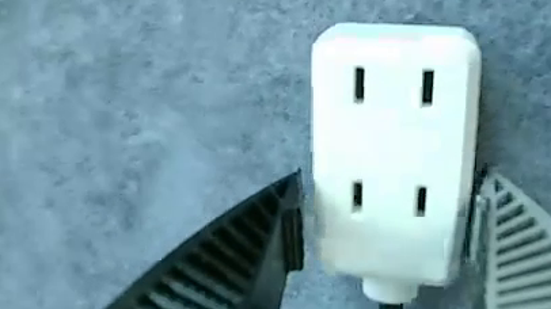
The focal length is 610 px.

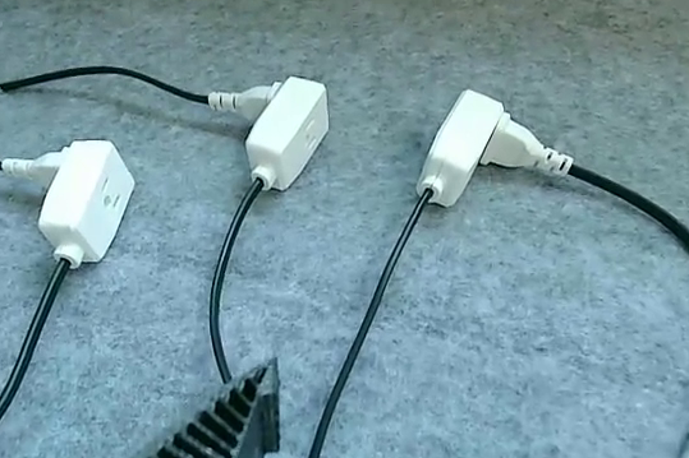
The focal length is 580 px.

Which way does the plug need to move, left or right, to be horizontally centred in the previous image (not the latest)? Left
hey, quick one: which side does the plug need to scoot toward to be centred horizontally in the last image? Right
